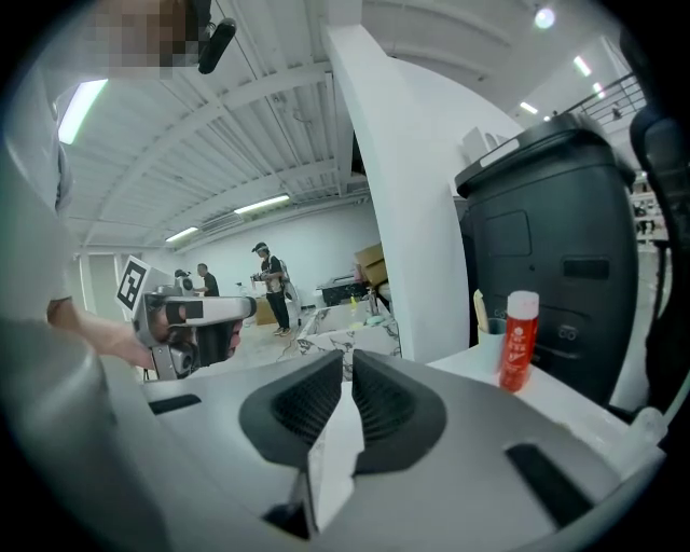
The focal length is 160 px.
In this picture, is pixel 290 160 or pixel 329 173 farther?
pixel 329 173

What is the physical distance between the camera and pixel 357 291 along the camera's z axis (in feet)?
5.508

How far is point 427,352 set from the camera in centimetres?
50.9

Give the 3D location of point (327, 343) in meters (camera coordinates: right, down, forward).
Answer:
(-0.080, 0.315, 0.690)

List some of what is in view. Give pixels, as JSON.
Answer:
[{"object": "red bottle", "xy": [519, 340]}]

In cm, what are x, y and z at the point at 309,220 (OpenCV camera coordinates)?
(-87.1, -131.0, 387.7)

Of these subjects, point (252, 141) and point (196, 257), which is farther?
point (196, 257)

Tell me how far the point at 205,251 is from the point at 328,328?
4.957 m

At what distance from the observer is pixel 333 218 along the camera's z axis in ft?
12.680

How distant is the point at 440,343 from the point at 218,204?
3973 mm

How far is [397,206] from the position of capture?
18.60 inches

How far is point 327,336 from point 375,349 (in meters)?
0.226

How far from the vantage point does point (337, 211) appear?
3.855 meters

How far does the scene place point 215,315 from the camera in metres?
0.144

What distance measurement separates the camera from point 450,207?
47.0 centimetres

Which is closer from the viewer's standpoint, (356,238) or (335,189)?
(335,189)

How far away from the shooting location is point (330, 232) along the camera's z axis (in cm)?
388.5

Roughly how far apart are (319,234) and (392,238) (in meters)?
3.556
